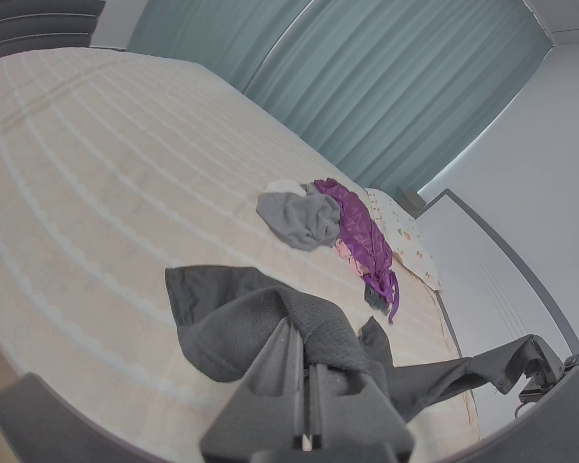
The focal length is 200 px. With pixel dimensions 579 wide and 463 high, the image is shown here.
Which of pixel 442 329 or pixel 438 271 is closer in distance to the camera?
pixel 442 329

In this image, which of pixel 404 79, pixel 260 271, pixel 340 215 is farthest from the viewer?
pixel 404 79

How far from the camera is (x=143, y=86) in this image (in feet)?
1.579

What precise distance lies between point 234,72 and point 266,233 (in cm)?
161.3

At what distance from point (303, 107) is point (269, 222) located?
133.0 centimetres

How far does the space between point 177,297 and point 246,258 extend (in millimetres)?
145

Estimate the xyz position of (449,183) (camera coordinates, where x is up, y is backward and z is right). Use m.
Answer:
(0.351, -1.205, 1.214)

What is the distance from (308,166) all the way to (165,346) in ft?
2.895

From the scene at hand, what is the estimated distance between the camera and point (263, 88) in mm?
1345

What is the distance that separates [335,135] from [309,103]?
1.068 feet

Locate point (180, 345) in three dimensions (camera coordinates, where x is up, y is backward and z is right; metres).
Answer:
(-0.140, -0.210, -0.135)

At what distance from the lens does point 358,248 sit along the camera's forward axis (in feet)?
1.856

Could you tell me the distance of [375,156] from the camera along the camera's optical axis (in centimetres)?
147.2

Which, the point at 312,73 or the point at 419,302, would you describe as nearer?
the point at 419,302

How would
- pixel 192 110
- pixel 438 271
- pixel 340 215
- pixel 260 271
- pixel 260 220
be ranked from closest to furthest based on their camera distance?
pixel 260 271
pixel 260 220
pixel 340 215
pixel 192 110
pixel 438 271

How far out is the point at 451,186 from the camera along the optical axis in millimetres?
1171

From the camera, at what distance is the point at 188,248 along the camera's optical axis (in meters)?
0.301

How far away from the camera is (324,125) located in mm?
1419

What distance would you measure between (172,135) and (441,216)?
1460mm

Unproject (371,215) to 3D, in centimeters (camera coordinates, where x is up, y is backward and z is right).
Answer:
(8.1, -101.7, 44.6)

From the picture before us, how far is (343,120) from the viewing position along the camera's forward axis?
4.471 feet

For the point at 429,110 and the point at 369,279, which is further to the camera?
the point at 429,110

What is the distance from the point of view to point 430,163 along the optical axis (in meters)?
1.395
